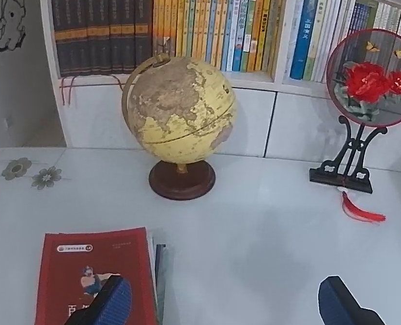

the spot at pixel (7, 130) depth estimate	1.838 m
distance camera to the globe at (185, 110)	0.442 m
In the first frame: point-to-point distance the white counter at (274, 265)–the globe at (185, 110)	0.289 m
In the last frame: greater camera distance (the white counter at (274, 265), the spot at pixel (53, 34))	the spot at pixel (53, 34)
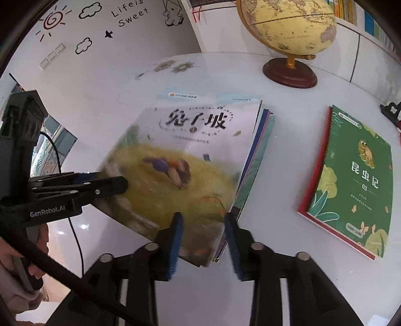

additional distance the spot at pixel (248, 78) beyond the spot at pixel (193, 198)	0.156 m
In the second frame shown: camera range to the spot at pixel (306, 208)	0.148 m
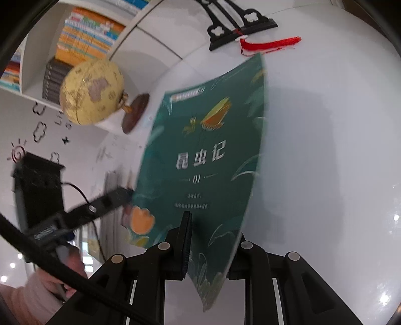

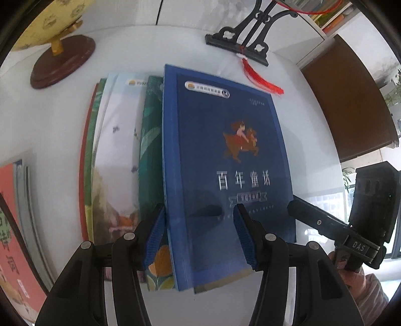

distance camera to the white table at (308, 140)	0.266 m
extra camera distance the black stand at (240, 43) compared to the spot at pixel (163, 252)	0.133 m
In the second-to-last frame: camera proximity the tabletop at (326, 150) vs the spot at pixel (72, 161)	the tabletop at (326, 150)
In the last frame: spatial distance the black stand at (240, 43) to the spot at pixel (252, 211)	0.336 m
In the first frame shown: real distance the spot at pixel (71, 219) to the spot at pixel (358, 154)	0.626 m
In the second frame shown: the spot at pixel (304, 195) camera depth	0.158 m
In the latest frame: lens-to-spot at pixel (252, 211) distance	0.144 m
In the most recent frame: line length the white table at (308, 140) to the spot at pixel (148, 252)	0.344 m
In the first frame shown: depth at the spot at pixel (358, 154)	0.609 m
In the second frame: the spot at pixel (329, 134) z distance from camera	0.176 m
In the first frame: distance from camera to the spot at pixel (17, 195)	0.582 m
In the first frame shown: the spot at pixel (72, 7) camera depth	0.522 m
